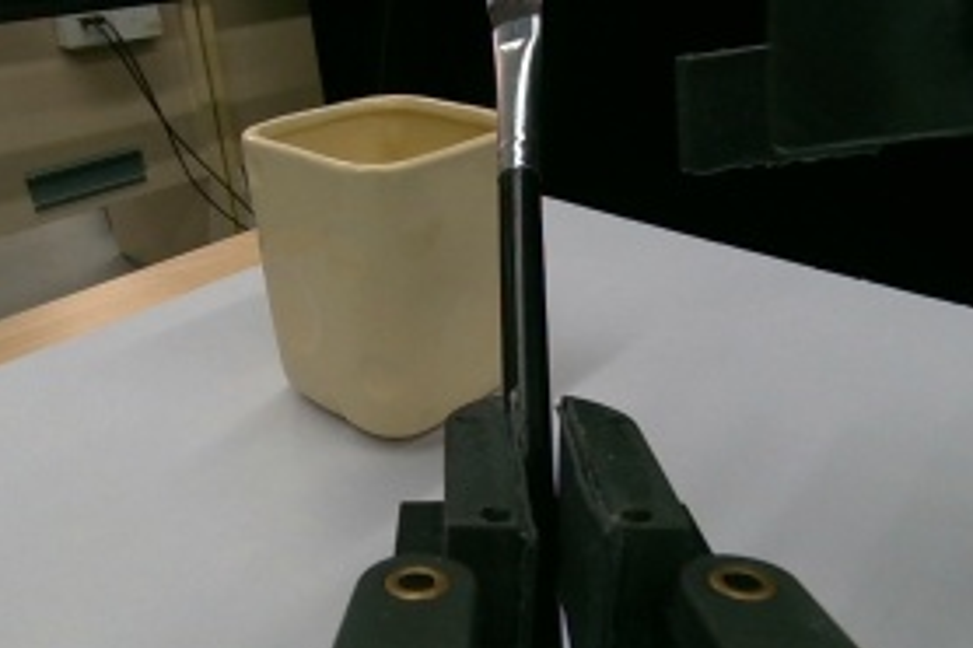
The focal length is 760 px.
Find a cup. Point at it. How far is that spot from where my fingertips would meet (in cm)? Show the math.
Where the fingertips would meet: at (525, 464), depth ≈ 11.2 cm
Cup: at (414, 229), depth ≈ 24.2 cm
Ahead = object depth - fingertip depth = 24.2 - 11.2 = 13.0 cm
Right of the fingertips ≈ -2.3 cm
Down from the fingertips ≈ -6.7 cm
Straight-line distance = √(ahead² + right² + down²) = √(13.0² + (-2.3)² + (-6.7)²) = 14.8 cm
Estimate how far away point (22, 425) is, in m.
0.313
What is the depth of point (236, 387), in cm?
33.5
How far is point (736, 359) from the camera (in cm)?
34.3
